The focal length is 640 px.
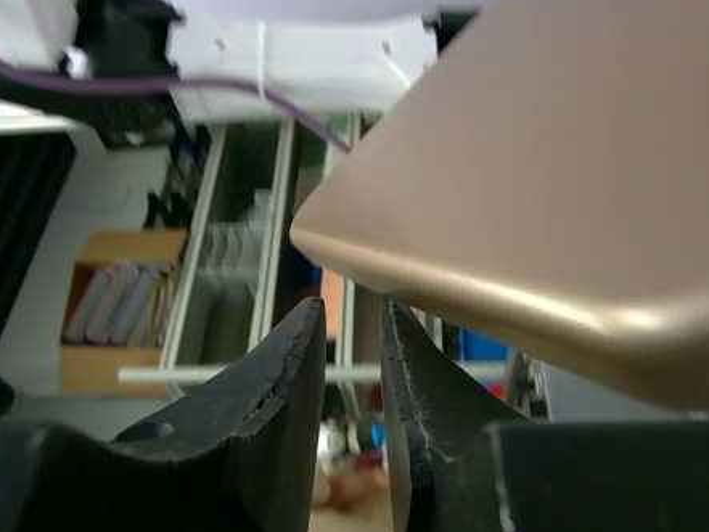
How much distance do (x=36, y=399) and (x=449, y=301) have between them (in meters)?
2.643

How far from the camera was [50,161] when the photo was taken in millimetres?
2830

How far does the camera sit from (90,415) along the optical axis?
2.330 metres

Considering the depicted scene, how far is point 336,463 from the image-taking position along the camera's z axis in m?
1.039

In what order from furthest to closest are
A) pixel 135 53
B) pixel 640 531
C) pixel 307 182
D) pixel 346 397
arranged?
pixel 307 182
pixel 346 397
pixel 135 53
pixel 640 531

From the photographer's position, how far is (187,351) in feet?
6.921

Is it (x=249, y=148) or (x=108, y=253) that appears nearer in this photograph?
(x=108, y=253)

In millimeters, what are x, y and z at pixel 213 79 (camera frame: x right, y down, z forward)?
(-102, -135, 454)

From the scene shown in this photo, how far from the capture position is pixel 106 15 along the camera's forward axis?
44.5 cm

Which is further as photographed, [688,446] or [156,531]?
[156,531]

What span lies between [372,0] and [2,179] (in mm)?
2253

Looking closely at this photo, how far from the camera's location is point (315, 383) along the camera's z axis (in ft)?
0.417

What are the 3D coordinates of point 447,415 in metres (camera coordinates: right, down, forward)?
(0.011, 0.018, 0.078)

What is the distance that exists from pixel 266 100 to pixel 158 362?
1.792 m

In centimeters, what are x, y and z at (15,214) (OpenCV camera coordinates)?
(-136.1, -20.8, 256.9)

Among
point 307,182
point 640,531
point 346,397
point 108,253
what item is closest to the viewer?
point 640,531

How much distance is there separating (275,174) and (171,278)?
1.811ft

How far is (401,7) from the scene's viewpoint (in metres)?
0.773

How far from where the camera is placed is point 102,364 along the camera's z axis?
2.147 m

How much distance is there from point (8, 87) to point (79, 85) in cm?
4.7

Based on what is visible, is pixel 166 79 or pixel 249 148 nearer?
pixel 166 79

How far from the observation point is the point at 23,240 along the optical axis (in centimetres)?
262.8

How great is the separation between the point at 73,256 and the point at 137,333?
66.1cm
